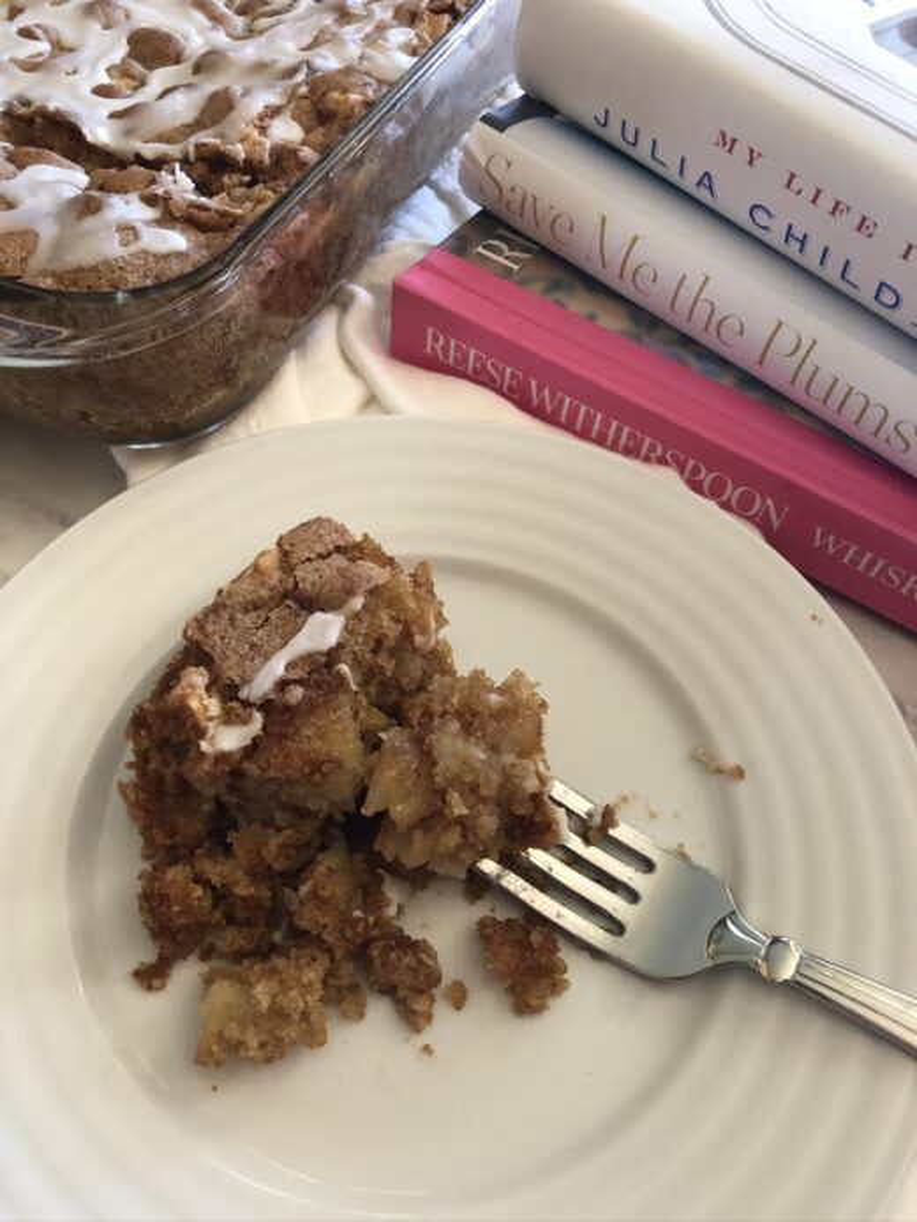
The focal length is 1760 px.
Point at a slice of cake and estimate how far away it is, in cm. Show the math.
Position in the image: (318, 789)
Edges: (249, 1053), (381, 551)
Apparent size = sqrt((381 - 249)^2 + (1053 - 551)^2) = 519 px
Actual size: about 11.2 cm
Distance = focal length * actual size / apparent size = 1760 * 11.2 / 519 = 38.0 cm
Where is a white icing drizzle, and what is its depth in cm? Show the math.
Position in the image: (300, 648)
Edges: (242, 699), (362, 596)
Apparent size = sqrt((362 - 242)^2 + (699 - 596)^2) = 158 px
Actual size: about 3.4 cm
Distance = focal length * actual size / apparent size = 1760 * 3.4 / 158 = 37.9 cm
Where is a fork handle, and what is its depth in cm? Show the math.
Position in the image: (817, 979)
Edges: (715, 931), (916, 1027)
Apparent size = sqrt((916 - 715)^2 + (1027 - 931)^2) = 223 px
Actual size: about 4.5 cm
Distance = focal length * actual size / apparent size = 1760 * 4.5 / 223 = 35.5 cm
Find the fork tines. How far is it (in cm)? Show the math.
Position in the image: (581, 875)
Edges: (478, 863), (641, 889)
Apparent size = sqrt((641 - 478)^2 + (889 - 863)^2) = 165 px
Actual size: about 3.6 cm
Distance = focal length * actual size / apparent size = 1760 * 3.6 / 165 = 38.4 cm
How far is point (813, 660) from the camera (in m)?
0.40
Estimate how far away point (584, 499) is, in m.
0.43
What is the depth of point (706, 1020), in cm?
36.3
